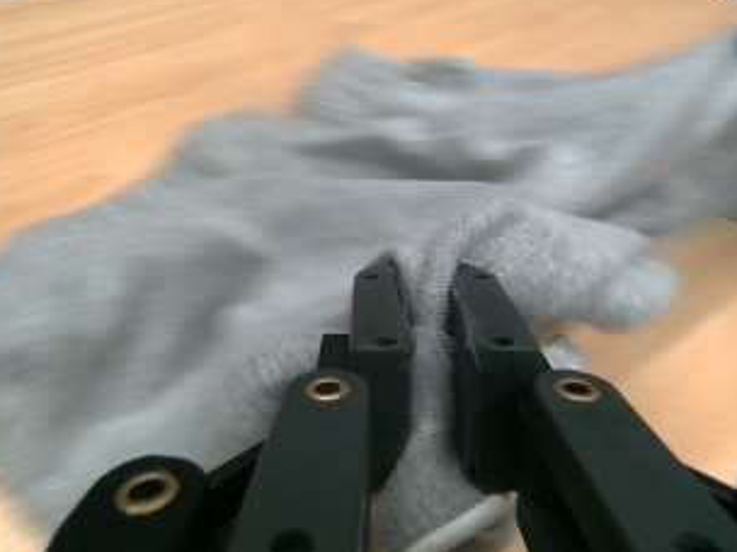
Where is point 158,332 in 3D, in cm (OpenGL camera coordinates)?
(-7.5, -2.1, -18.9)

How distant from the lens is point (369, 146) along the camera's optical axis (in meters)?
0.265

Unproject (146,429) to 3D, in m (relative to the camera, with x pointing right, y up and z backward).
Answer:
(-0.072, -0.050, -0.171)

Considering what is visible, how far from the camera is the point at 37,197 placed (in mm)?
263

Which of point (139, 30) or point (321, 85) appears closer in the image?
point (321, 85)

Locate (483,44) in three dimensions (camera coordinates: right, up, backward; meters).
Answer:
(0.081, 0.163, -0.370)

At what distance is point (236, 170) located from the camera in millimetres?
255

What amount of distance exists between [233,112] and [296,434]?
0.281m

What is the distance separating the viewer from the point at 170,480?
0.200 ft

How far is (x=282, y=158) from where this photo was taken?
261 mm

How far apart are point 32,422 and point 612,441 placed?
184 millimetres

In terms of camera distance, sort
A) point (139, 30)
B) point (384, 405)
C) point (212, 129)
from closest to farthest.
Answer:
point (384, 405)
point (212, 129)
point (139, 30)

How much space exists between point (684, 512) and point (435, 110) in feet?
0.849

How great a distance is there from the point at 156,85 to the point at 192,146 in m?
0.092

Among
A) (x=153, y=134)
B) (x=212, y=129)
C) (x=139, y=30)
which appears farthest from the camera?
(x=139, y=30)

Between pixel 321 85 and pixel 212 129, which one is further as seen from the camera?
pixel 321 85

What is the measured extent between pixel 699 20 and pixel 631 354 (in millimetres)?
334

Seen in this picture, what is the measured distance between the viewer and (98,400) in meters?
0.180

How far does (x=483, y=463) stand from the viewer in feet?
0.270

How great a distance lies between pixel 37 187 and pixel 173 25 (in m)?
0.173

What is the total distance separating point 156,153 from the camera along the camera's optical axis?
28.5 centimetres

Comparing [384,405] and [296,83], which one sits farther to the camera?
[296,83]

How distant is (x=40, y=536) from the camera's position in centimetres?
16.6
